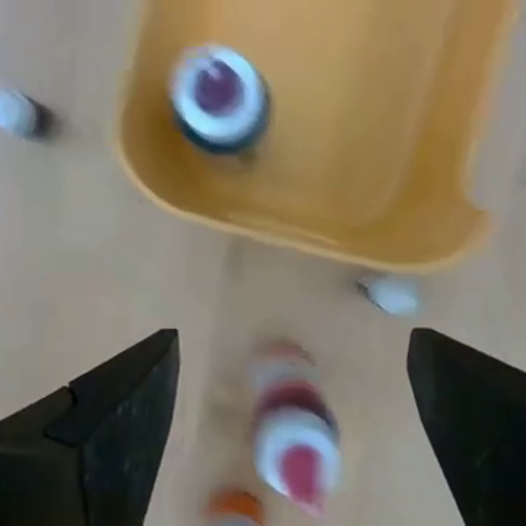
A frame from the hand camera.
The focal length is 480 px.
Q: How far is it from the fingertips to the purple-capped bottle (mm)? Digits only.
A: 85
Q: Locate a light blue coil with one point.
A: no light blue coil visible
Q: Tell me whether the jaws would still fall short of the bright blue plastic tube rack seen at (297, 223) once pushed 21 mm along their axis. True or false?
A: bright blue plastic tube rack not visible
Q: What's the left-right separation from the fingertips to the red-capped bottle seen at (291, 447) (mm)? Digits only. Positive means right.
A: +9
